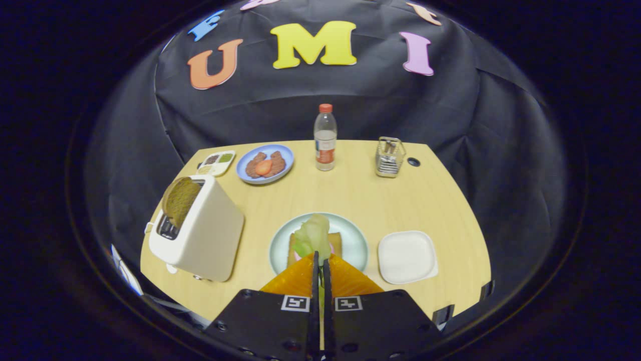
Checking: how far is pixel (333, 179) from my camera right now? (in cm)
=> about 49.0 cm
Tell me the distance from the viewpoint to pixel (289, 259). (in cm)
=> about 28.0 cm
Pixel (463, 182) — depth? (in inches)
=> about 27.7 in
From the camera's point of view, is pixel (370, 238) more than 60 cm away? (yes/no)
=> no
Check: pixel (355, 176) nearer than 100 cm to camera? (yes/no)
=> yes
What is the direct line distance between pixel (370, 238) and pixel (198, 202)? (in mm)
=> about 361 mm
